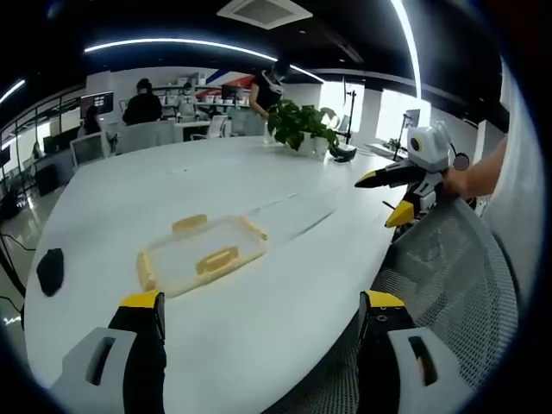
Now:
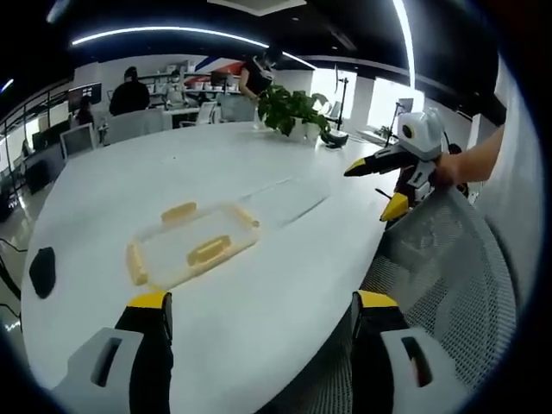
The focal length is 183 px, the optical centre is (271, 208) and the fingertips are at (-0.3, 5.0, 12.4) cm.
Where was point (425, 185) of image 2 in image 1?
[431, 195]
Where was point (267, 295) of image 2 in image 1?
[273, 304]
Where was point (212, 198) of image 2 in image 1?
[222, 211]
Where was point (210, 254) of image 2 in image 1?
[219, 263]
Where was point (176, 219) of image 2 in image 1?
[186, 230]
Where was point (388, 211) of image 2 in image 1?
[393, 217]
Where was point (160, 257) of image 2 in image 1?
[169, 265]
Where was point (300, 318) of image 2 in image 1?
[306, 327]
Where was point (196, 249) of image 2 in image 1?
[205, 259]
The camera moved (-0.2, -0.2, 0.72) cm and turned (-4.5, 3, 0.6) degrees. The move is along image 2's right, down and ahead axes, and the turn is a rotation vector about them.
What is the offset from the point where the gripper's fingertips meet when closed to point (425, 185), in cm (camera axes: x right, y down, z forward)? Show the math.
Match in image 1: (431, 195)
Lens distortion: too large to triangulate
Estimated depth ≈ 20.5 cm
Right of the camera ≈ 23.7 cm
Down from the camera ≈ -3.5 cm
From the fingertips = (right, down, depth) - fingertips = (23.7, -3.5, 20.5) - (-0.3, 5.0, 12.4) = (24.0, -8.5, 8.1) cm
If I closed now, would that point be between the fingertips? no
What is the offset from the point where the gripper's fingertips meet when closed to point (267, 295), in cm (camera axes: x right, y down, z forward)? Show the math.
Match in image 1: (273, 304)
Lens distortion: small
Without the rotation = (273, 304) rotated by (4.5, -3, -0.6) degrees = (264, 286)
Shift in y = 286 - 295 = -9 px, too small to triangulate
Estimated depth ≈ 19.4 cm
Right of the camera ≈ -0.4 cm
Down from the camera ≈ 9.9 cm
From the fingertips = (right, down, depth) - fingertips = (-0.4, 9.9, 19.4) - (-0.3, 5.0, 12.4) = (-0.1, 4.9, 7.0) cm
If I closed now, would that point be between the fingertips? no
